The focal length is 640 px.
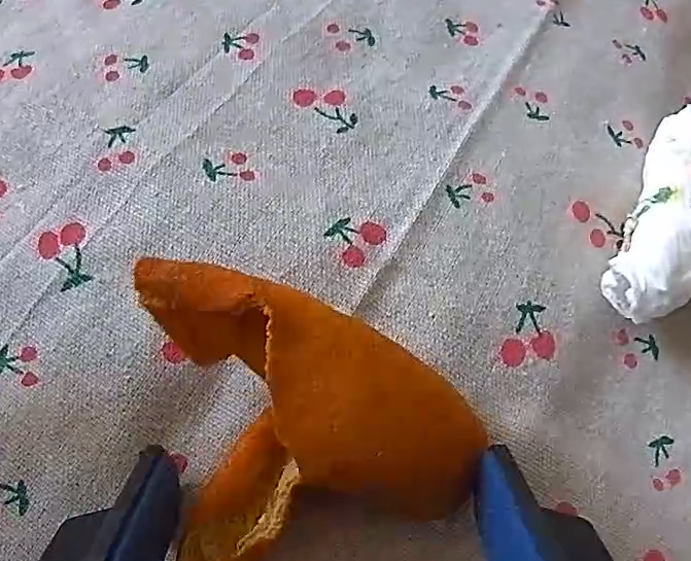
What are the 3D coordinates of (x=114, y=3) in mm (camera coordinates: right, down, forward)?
(-70, -86, 173)

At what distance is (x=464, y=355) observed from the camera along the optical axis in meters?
0.14

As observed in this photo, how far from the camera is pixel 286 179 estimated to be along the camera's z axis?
0.15 m

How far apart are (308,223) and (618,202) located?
0.09 m

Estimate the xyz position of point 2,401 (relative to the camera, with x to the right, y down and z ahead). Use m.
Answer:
(-0.073, 0.025, 0.120)

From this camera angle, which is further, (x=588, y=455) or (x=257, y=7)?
(x=257, y=7)

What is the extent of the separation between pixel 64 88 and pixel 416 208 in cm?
10.1

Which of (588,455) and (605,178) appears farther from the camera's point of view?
(605,178)

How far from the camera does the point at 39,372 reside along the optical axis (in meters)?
0.12

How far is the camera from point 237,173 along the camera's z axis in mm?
151

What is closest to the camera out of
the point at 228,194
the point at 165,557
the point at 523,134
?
the point at 165,557

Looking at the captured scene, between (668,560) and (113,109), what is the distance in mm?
180

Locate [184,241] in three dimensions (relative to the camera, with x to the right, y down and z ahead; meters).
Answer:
(-0.036, -0.009, 0.141)

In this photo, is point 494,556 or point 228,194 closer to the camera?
point 494,556

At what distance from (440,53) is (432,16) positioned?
0.02 meters

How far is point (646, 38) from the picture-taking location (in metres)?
0.20

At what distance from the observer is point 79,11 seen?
0.17 metres

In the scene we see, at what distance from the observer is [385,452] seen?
108 millimetres

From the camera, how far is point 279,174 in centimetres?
15.2

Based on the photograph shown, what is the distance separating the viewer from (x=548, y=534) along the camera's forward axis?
3.43 inches

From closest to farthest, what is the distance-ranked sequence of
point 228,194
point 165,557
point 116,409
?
point 165,557, point 116,409, point 228,194

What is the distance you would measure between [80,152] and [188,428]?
0.08 metres

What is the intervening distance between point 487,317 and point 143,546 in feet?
0.29
